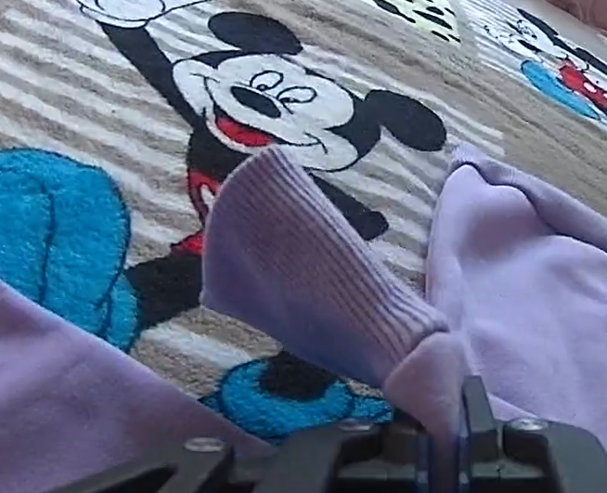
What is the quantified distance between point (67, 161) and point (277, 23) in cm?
23.5

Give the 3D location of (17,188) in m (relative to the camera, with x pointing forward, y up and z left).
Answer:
(0.234, 0.020, 0.104)

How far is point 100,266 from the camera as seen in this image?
223 mm

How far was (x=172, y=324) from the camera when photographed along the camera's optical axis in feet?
0.709

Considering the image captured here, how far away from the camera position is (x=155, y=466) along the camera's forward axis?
91mm

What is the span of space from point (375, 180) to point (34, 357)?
20.8 centimetres

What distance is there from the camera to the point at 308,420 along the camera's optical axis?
0.205m

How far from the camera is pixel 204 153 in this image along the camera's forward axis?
299 millimetres

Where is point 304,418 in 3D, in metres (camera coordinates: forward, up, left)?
(0.206, -0.052, 0.001)

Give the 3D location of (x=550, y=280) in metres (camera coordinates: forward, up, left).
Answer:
(0.309, -0.016, -0.115)

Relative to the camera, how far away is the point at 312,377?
0.722 ft

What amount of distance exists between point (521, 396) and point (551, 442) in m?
0.149

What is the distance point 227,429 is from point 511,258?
18.9 centimetres

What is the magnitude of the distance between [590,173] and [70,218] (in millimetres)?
377

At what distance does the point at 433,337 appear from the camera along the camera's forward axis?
137mm

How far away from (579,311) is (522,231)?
5.6 centimetres

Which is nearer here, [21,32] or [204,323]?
[204,323]

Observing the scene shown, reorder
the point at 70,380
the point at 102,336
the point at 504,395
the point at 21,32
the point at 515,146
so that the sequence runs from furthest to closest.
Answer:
the point at 515,146 → the point at 21,32 → the point at 504,395 → the point at 102,336 → the point at 70,380

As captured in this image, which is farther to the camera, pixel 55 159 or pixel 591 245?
pixel 591 245

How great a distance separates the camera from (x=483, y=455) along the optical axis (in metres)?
0.102

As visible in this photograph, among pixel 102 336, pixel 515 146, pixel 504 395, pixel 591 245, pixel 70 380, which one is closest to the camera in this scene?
pixel 70 380

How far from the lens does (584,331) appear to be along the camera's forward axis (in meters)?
0.285

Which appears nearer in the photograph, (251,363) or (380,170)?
(251,363)
